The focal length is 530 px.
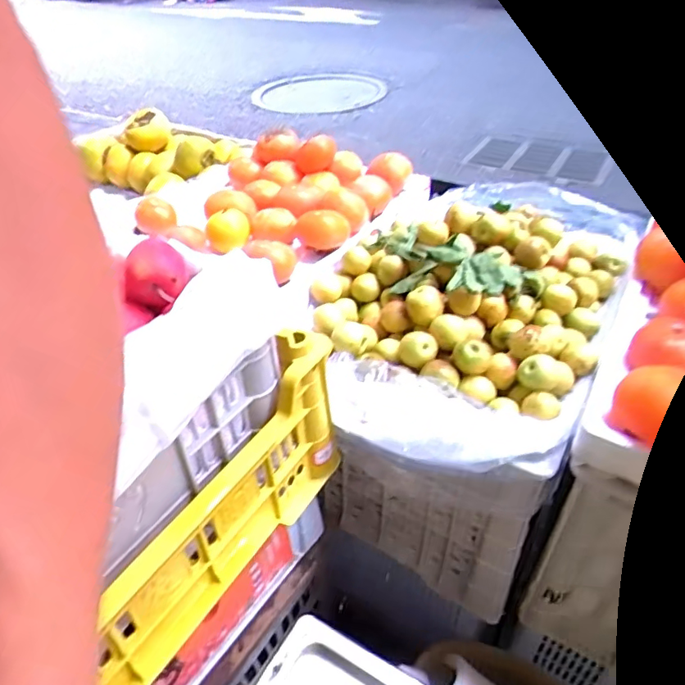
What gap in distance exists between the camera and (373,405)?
441 millimetres

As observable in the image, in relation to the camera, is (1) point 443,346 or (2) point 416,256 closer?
(1) point 443,346

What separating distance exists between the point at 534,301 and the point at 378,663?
35.4cm

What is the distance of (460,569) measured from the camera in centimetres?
54.5

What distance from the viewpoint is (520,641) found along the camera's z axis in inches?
24.61

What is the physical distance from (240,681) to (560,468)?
1.167ft

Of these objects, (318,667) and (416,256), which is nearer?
(318,667)

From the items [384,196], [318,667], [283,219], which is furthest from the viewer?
[384,196]

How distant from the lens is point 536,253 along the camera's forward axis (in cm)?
55.4

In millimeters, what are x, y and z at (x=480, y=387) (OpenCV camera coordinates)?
(119, 38, 457)

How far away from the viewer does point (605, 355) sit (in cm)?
46.9

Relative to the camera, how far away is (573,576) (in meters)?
0.476

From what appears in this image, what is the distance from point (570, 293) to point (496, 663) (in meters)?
0.431

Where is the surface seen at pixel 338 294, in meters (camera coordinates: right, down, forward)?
(-0.004, -0.049, 0.549)

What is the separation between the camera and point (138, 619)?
316 mm

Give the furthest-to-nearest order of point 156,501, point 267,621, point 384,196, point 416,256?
point 384,196
point 416,256
point 267,621
point 156,501

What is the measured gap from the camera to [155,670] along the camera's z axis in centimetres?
32.9

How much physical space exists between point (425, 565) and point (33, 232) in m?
0.524

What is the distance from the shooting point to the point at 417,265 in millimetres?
540

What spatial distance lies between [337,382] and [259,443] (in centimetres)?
11.2

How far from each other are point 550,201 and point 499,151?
2.085 m

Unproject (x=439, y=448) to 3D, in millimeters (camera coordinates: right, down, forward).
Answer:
(75, 82, 412)

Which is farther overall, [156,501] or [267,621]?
[267,621]
